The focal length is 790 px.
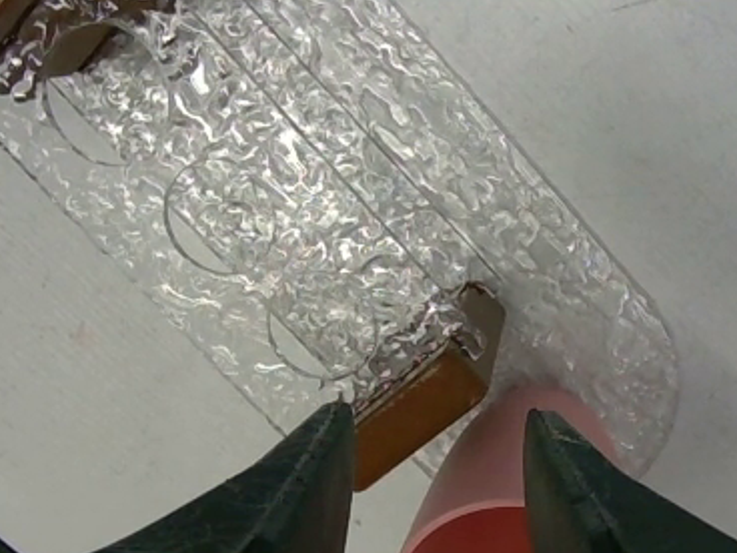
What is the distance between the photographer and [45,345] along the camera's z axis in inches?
14.25

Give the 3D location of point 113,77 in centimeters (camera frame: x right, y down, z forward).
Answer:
(-9.3, -7.3, 30.4)

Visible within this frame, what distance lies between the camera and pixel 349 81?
294 mm

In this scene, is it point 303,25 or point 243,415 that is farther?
point 243,415

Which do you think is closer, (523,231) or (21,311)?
(523,231)

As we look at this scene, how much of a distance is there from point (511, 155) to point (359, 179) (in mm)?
58

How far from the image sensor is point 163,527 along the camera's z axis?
89mm

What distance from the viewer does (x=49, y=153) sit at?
25.3 cm

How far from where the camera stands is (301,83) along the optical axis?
0.976ft

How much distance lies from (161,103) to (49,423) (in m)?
0.165

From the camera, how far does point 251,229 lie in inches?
10.12

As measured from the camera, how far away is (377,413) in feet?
0.780

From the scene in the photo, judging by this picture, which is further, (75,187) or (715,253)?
(715,253)

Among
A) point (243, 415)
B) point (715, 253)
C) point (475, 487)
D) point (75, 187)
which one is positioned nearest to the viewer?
point (475, 487)

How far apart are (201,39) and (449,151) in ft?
0.325

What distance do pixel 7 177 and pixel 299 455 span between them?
0.272 metres

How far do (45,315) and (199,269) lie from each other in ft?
0.451

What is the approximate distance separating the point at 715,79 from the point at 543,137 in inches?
2.45

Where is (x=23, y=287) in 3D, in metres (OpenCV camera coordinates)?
(-0.148, 0.005, 0.355)

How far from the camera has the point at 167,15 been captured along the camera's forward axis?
235mm

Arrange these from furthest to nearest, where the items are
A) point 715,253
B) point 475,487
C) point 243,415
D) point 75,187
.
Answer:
point 243,415, point 715,253, point 75,187, point 475,487

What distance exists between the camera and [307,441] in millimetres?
123

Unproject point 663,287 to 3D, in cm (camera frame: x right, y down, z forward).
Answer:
(11.2, 0.4, 29.0)
